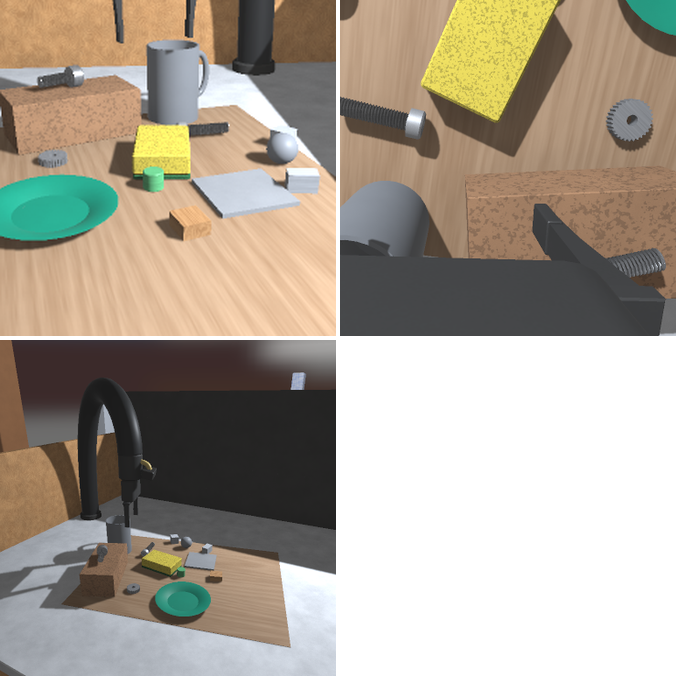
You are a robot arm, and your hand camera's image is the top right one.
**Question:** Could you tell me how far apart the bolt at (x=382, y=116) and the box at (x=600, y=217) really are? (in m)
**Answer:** 0.186 m

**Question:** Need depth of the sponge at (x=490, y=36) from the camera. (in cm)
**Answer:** 23.2 cm

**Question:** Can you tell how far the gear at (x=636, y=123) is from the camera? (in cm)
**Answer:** 29.0 cm

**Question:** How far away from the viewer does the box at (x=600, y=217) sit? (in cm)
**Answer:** 24.0 cm

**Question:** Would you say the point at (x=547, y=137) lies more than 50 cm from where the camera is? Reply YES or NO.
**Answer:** NO

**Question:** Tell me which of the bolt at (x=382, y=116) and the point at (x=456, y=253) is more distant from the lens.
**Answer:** the point at (x=456, y=253)

